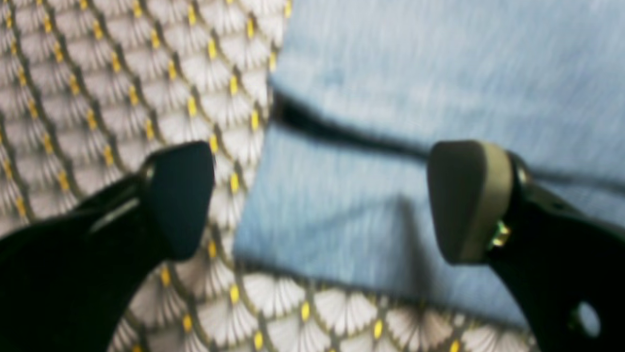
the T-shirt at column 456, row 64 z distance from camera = 16.8 centimeters.
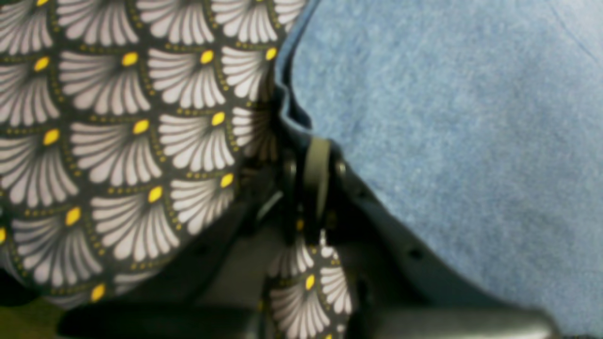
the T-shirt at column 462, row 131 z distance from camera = 15.4 centimeters.
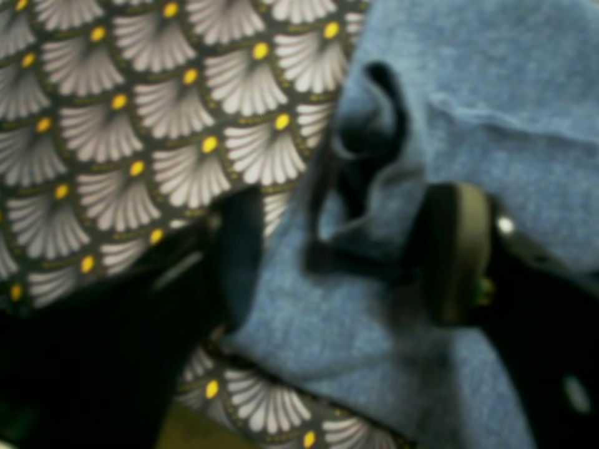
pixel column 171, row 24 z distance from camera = 13.9 centimeters.
